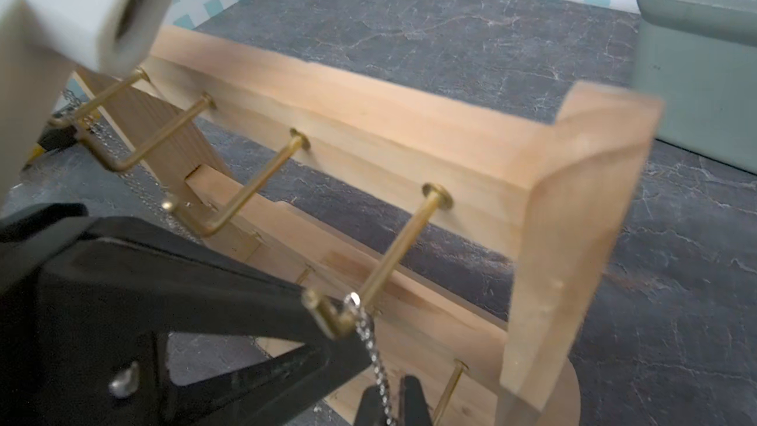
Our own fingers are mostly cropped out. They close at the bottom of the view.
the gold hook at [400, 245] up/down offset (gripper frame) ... up: 0.048 metres
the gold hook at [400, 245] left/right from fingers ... right: 0.002 metres
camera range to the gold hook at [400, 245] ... 0.072 metres
